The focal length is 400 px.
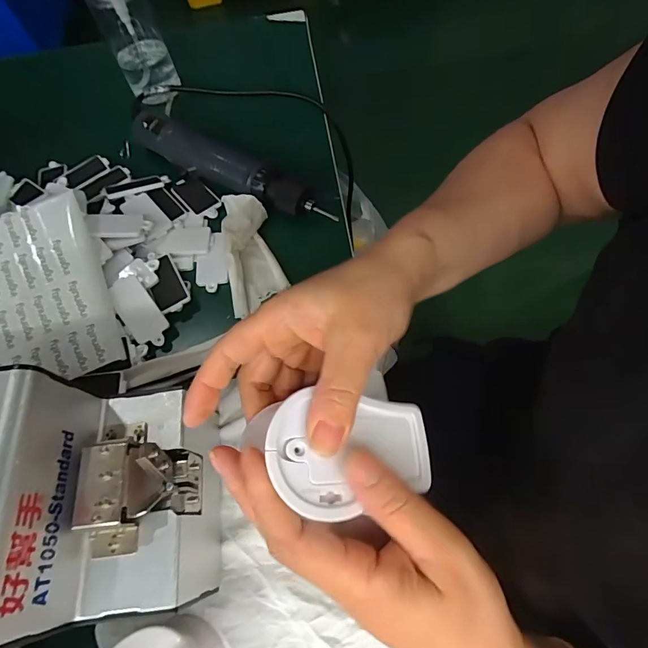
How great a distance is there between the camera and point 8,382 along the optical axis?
0.209 m

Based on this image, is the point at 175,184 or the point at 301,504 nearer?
the point at 301,504

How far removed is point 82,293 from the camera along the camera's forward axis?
0.348 meters

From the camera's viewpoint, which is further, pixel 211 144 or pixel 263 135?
pixel 263 135

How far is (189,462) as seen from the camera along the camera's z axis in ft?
0.866

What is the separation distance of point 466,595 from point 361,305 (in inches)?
5.43

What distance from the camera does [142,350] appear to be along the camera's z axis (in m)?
0.363

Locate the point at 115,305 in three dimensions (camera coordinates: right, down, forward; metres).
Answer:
(-0.189, -0.017, 0.367)

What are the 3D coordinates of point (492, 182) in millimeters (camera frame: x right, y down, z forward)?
(122, -102, 293)

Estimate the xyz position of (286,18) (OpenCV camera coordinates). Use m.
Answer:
(-0.053, -0.428, 0.566)

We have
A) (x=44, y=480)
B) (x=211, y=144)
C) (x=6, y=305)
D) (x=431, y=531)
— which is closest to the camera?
(x=431, y=531)

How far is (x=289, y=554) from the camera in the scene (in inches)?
6.89

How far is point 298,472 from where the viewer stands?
0.627 feet

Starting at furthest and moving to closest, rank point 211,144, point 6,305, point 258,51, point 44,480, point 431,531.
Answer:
1. point 258,51
2. point 211,144
3. point 6,305
4. point 44,480
5. point 431,531

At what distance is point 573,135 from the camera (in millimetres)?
282

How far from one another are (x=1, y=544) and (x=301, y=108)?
0.477 metres

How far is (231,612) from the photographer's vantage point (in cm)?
27.6

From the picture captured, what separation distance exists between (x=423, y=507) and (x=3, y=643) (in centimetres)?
19.5

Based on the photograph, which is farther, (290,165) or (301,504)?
(290,165)

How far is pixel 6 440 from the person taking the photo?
199mm

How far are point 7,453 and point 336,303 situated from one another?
177 millimetres

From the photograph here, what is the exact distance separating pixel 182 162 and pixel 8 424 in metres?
0.324

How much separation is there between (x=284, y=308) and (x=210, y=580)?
8.08 inches
